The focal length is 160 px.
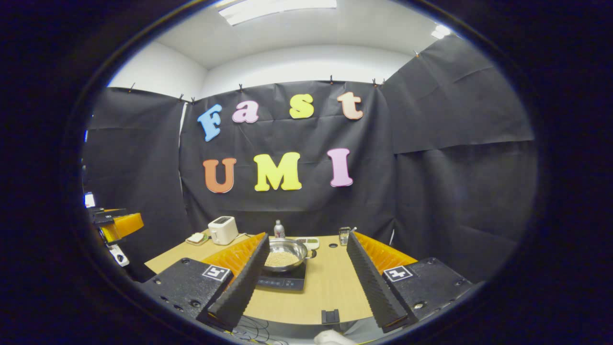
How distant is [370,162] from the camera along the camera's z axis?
1.06 m

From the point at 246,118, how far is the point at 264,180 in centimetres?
63.3

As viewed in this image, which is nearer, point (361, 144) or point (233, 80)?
point (361, 144)

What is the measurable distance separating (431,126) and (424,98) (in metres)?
0.20

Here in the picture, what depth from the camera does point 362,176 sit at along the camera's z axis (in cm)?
108.0

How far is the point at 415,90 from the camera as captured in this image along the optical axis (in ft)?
2.06

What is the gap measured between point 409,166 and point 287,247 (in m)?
0.91

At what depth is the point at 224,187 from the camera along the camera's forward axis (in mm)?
1130

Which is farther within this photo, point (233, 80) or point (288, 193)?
point (233, 80)

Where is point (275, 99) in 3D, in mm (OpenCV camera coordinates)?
(-277, -743, 1161)

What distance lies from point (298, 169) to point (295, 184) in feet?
0.41

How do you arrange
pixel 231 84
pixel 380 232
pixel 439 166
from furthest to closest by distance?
pixel 231 84, pixel 380 232, pixel 439 166

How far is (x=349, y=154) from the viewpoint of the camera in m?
1.08

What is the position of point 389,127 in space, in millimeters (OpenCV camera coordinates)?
(615, -416, 999)

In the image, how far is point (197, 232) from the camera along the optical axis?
44.15 inches

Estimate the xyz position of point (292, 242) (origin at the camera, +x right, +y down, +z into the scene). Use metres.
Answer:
(-0.072, 0.373, 0.698)

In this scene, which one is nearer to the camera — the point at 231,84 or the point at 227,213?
the point at 227,213

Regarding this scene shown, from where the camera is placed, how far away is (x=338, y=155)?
43.25 inches

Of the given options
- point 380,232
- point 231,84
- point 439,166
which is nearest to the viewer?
point 439,166

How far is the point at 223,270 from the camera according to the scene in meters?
0.07

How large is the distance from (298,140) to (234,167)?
561mm

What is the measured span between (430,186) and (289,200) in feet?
3.13

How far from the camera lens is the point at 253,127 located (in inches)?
46.12
